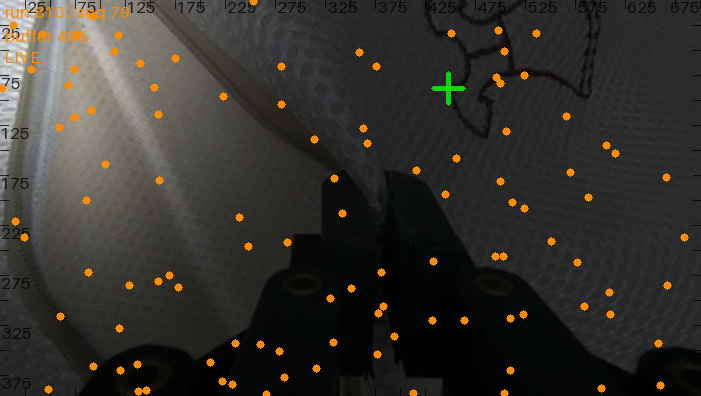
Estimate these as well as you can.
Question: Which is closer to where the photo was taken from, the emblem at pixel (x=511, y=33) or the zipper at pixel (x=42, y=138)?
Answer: The zipper.

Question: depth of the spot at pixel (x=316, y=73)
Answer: 121 mm.

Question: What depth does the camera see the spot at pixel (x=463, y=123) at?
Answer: 190 mm.

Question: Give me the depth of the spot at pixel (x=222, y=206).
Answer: 164 mm.

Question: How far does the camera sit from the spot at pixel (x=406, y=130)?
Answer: 182 mm.

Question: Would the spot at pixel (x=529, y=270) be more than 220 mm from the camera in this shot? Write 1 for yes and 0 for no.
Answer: 0

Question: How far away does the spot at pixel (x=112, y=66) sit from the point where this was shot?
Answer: 174 mm.

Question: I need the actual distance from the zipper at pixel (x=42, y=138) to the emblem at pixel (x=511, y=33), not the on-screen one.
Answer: 189 mm.

